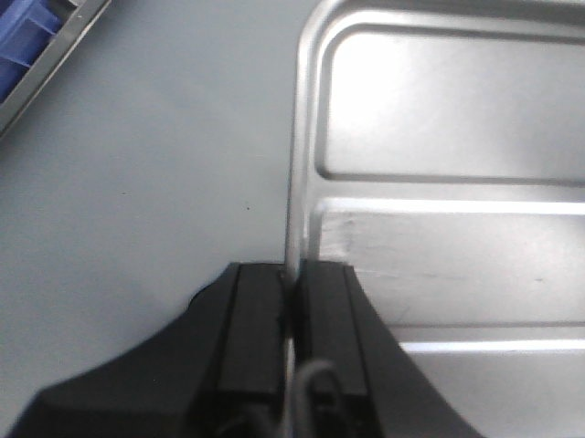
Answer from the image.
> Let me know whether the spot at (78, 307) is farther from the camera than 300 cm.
no
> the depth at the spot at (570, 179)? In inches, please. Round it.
around 5 in
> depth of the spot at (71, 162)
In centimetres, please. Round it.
around 101 cm
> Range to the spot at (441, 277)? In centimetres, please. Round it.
around 14 cm
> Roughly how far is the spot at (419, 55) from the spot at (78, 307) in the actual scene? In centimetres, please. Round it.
around 105 cm
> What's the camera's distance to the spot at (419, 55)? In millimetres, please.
around 123 mm
